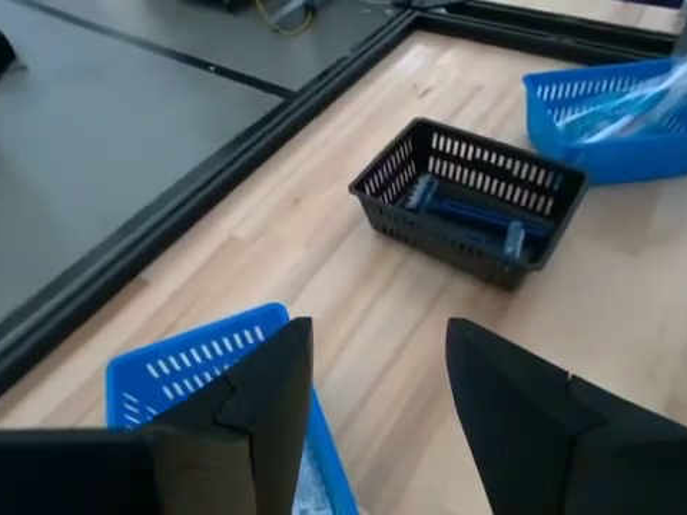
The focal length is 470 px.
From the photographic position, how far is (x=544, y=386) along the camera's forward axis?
7.0cm

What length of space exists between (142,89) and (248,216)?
2.220 meters

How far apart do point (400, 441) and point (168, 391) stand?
15.6 cm

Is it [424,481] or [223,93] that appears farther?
[223,93]

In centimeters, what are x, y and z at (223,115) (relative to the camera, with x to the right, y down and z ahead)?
(-53.7, -64.0, 208.0)

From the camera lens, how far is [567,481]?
0.059 metres

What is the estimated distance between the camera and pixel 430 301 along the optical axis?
1.156 ft

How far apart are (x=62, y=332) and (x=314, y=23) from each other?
261.1 cm

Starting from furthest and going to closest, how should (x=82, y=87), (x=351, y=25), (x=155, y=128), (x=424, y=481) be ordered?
(x=351, y=25) > (x=82, y=87) > (x=155, y=128) > (x=424, y=481)

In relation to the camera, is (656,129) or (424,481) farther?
(656,129)

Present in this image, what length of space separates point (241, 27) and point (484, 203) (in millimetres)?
2643

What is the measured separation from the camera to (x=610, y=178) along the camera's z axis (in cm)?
40.6

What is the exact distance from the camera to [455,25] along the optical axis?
602 millimetres

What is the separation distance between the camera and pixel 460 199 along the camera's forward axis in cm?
41.3

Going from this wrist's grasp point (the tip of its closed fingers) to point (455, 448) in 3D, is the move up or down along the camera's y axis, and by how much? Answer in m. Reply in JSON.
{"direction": "down", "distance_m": 0.097}

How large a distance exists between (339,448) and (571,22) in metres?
0.579

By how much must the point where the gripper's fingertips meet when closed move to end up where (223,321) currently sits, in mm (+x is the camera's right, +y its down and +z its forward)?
(-85, 20, 184)

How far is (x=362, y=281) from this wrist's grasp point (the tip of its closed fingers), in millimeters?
260

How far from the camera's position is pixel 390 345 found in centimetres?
33.1

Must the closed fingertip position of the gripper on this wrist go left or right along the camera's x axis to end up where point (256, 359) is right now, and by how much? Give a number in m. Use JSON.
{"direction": "left", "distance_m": 0.025}

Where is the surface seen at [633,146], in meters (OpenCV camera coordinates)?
(0.235, -0.090, 0.375)

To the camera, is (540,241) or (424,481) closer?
(424,481)

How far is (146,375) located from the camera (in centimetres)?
29.1

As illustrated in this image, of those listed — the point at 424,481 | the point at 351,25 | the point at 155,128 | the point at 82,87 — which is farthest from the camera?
the point at 351,25

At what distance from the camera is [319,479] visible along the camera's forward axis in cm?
27.3

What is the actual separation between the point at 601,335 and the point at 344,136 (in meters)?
0.308

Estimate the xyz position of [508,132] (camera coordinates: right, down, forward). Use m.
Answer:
(0.170, -0.128, 0.476)
